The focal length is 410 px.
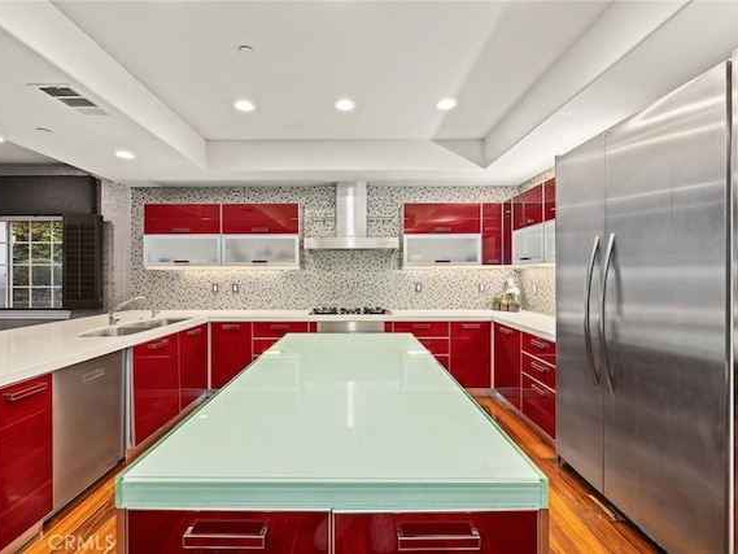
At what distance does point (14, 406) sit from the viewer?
70.3 inches

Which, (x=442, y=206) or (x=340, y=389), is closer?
(x=340, y=389)

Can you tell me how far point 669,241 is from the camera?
177 cm

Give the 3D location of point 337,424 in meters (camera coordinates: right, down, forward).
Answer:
(-0.07, 0.35, 0.97)

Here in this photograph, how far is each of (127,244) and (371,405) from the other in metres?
4.74

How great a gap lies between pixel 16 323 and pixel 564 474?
584 centimetres

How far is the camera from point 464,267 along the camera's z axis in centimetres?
476

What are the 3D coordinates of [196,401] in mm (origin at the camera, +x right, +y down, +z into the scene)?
(-1722, 1240, 4033)

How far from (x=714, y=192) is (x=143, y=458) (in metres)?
2.00

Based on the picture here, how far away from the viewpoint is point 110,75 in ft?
8.11

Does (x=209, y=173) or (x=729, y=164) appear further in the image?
(x=209, y=173)

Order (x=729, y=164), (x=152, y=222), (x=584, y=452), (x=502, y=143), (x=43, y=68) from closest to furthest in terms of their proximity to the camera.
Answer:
(x=729, y=164) → (x=43, y=68) → (x=584, y=452) → (x=502, y=143) → (x=152, y=222)

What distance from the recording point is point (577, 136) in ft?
10.2

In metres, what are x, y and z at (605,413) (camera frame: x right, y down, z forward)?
(1.23, 0.71, 2.19)

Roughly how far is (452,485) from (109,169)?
4466mm

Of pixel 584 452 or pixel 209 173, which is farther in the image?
pixel 209 173

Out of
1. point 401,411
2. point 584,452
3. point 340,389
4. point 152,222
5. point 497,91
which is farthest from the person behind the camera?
point 152,222

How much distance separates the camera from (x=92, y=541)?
6.39 ft

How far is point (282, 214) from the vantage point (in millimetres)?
4478

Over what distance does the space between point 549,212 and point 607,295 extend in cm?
146

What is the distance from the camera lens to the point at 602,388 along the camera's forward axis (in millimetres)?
2198

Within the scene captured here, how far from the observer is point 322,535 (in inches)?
29.0

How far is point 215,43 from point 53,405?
2145mm
